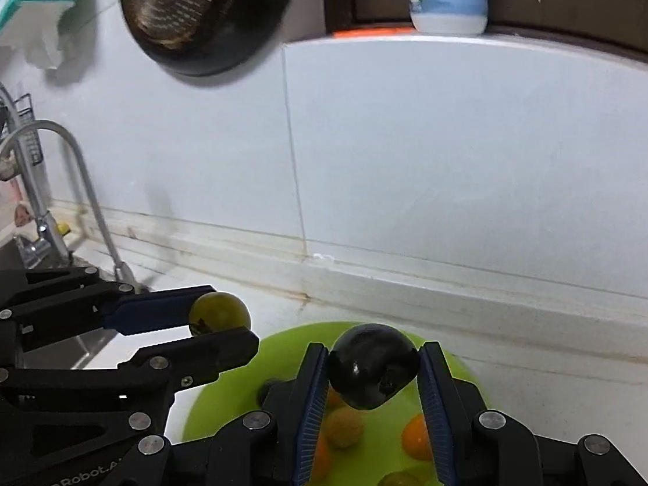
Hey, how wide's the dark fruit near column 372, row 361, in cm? roughly 2.7cm
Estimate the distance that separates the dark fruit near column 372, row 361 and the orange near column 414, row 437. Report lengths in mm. roughly 134mm
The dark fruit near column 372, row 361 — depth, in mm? roughly 105mm
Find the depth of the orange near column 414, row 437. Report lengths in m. roughly 0.207m
